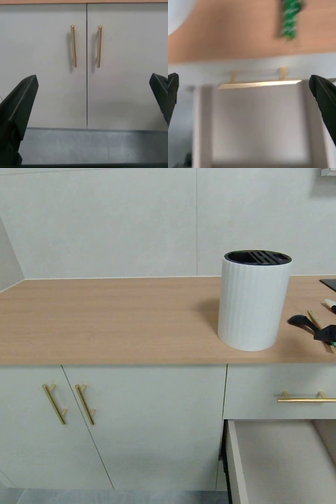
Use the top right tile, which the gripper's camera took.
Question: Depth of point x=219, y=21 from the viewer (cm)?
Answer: 22.8 centimetres.

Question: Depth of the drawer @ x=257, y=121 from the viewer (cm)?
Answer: 59.9 centimetres.

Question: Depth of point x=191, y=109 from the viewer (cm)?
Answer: 96.3 centimetres.

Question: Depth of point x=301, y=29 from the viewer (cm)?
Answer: 22.4 centimetres.

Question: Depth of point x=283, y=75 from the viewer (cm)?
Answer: 35.3 centimetres.

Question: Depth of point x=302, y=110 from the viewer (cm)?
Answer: 60.0 centimetres.

